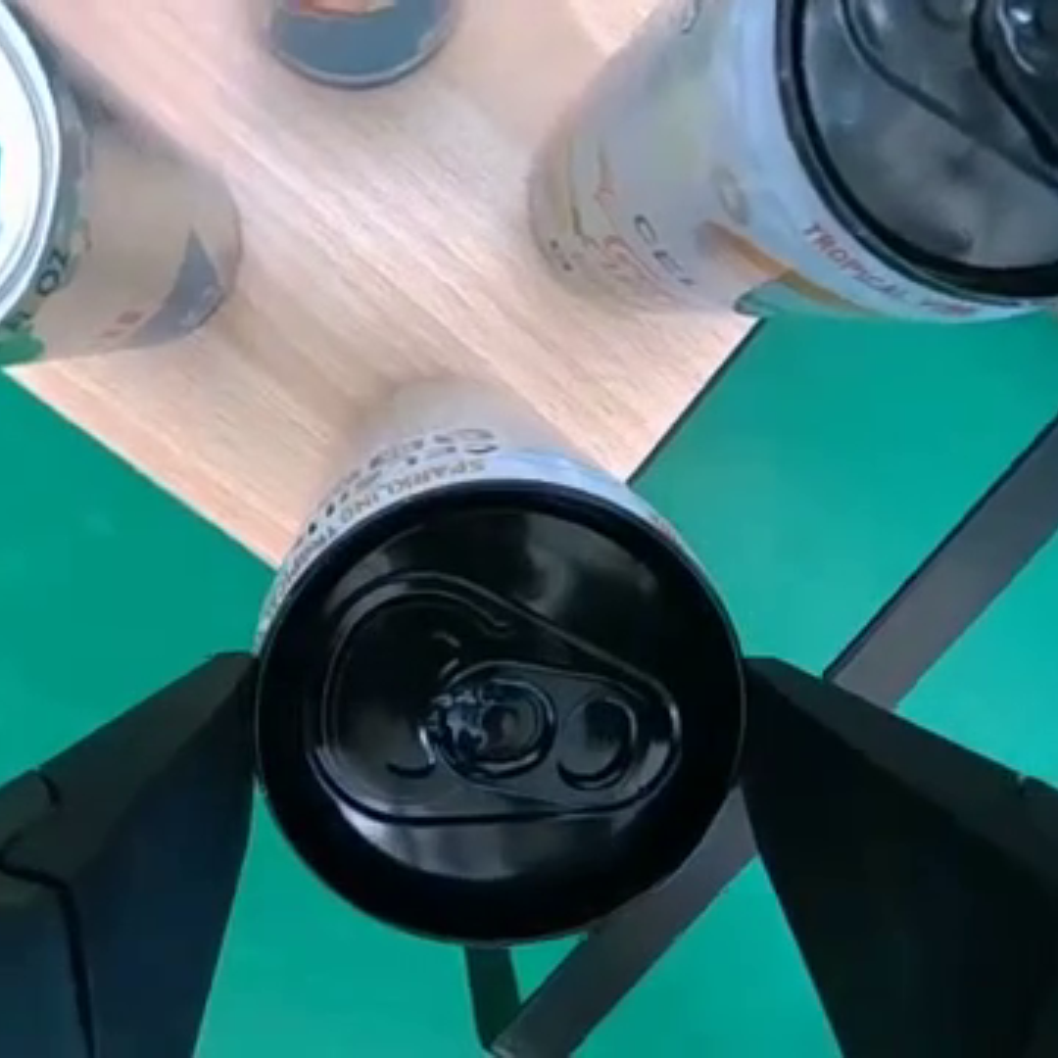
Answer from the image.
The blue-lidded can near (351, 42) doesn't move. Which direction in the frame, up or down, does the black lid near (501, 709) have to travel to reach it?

Up

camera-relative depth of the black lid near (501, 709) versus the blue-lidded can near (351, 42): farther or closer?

Closer

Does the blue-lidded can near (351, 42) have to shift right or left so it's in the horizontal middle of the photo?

Right

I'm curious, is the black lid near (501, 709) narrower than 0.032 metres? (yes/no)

No

